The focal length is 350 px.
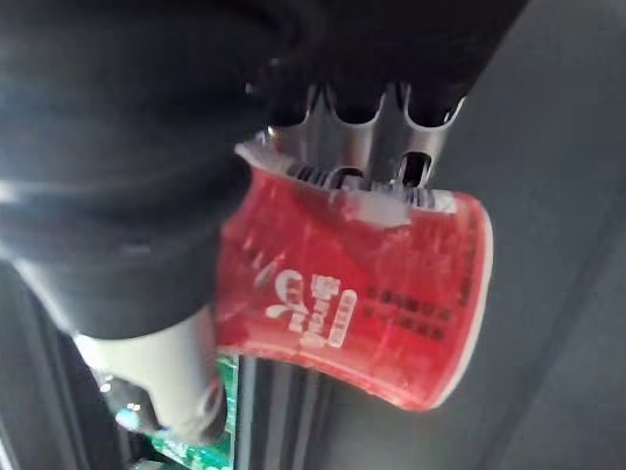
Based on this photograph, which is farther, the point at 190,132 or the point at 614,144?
the point at 614,144

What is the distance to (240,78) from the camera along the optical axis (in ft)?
0.177

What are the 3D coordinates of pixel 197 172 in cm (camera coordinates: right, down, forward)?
(-1.8, -1.0, 5.4)

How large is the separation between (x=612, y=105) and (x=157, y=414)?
0.395 m

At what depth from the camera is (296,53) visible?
0.225 feet

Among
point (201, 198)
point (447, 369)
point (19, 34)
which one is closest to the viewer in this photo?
point (19, 34)

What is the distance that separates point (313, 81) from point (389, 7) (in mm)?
27

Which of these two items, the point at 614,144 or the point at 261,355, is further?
the point at 614,144

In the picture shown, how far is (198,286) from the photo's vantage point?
0.215 feet

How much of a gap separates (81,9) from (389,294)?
78mm

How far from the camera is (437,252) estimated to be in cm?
9.1

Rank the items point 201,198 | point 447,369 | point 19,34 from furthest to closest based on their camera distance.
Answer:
point 447,369
point 201,198
point 19,34

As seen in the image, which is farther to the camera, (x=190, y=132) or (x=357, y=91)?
(x=357, y=91)

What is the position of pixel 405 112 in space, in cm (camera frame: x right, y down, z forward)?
(2.7, -3.6, 10.9)

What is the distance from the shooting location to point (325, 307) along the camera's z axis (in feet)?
0.291

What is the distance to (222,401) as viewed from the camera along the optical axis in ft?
0.281

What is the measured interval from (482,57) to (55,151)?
0.273 ft

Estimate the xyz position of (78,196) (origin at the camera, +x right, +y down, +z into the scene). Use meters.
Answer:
(-0.032, -0.005, 0.047)

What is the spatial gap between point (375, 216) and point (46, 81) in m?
0.075

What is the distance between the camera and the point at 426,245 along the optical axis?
9.2 cm

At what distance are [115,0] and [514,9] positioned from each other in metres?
0.066

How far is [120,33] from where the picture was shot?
38mm

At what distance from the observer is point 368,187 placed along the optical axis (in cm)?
10.9
